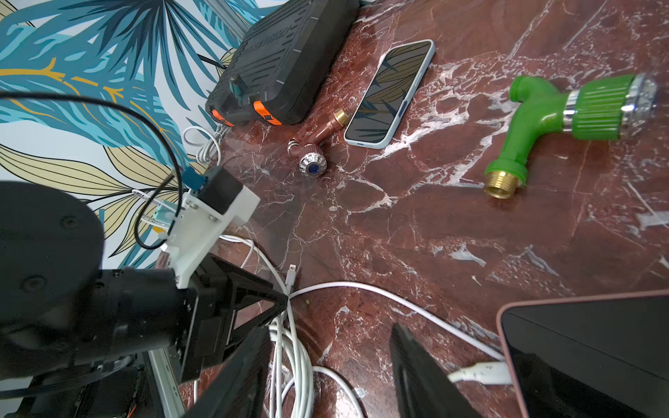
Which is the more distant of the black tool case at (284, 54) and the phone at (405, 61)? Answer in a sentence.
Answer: Of the black tool case at (284, 54) and the phone at (405, 61), the more distant from the viewpoint is the black tool case.
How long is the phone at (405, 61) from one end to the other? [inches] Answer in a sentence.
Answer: The physical length of the phone at (405, 61) comes to roughly 6.1 in.
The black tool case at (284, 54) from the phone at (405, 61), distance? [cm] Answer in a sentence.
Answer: The straight-line distance between the black tool case at (284, 54) and the phone at (405, 61) is 21.2 cm.
